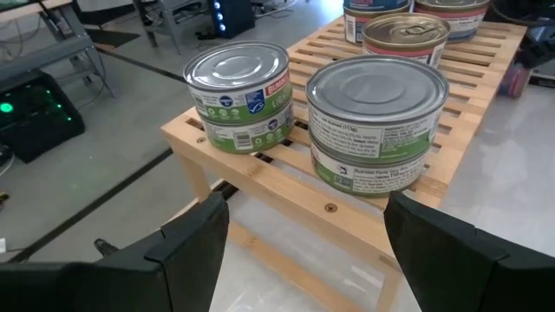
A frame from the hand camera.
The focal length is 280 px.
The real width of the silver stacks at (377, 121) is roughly 3.0 inches.
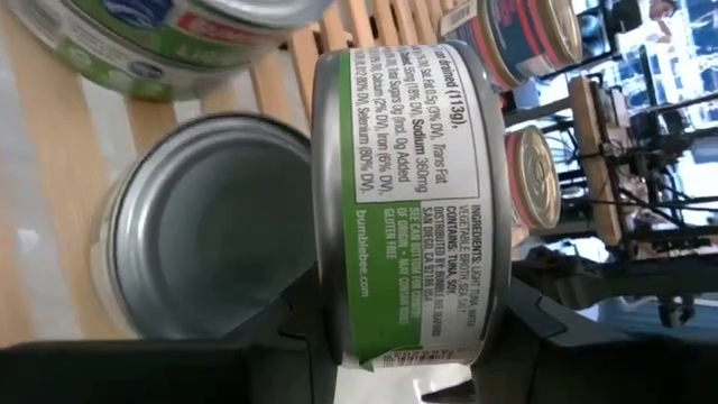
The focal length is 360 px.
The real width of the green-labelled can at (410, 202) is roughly 1.4 inches.
